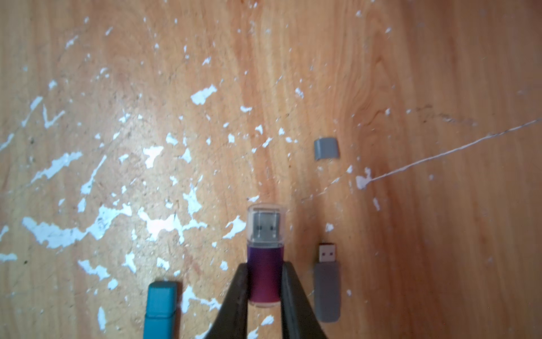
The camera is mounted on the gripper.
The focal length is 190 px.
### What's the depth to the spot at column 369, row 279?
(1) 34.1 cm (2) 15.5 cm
(2)

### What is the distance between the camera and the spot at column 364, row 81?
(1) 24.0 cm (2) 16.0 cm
(2)

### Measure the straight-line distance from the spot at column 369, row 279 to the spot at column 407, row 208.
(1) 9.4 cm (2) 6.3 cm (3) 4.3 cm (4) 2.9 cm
(2)

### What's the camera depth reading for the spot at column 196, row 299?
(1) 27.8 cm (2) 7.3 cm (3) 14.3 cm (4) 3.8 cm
(3)

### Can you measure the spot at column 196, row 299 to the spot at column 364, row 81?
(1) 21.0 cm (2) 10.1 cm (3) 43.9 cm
(1)

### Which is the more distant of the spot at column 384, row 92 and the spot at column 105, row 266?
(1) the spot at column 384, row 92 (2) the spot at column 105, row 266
(1)

